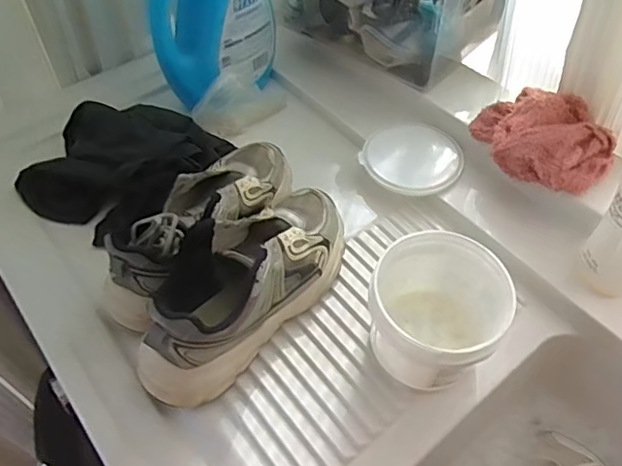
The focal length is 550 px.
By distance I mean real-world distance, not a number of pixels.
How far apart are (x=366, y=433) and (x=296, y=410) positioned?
66 mm

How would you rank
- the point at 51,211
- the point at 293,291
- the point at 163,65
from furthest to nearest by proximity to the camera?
the point at 163,65 > the point at 51,211 > the point at 293,291

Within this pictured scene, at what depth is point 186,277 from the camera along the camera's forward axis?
1.675ft

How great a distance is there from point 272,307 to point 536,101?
1.279ft

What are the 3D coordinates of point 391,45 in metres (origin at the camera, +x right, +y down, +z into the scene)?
(0.108, -0.249, 0.715)

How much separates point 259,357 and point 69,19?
21.34 inches

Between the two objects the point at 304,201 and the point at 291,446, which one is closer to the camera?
the point at 291,446

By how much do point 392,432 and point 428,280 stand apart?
15.5 centimetres

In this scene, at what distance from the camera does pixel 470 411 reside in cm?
50.3

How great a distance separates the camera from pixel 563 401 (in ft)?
1.928

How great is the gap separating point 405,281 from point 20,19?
608mm

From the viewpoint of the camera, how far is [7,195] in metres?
0.723

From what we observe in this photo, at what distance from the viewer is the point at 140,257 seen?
0.508 metres

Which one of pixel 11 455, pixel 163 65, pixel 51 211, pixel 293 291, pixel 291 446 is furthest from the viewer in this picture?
pixel 11 455

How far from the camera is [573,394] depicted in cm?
58.4

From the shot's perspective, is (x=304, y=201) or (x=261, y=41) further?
(x=261, y=41)

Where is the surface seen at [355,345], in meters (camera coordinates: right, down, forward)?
(0.046, 0.113, 0.550)

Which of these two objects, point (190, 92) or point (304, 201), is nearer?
point (304, 201)

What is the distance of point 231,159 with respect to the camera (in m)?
0.644

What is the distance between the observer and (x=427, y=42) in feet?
2.174

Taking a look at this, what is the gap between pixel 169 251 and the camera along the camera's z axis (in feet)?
1.741

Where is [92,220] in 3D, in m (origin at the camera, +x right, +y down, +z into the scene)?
(-0.249, -0.014, 0.661)
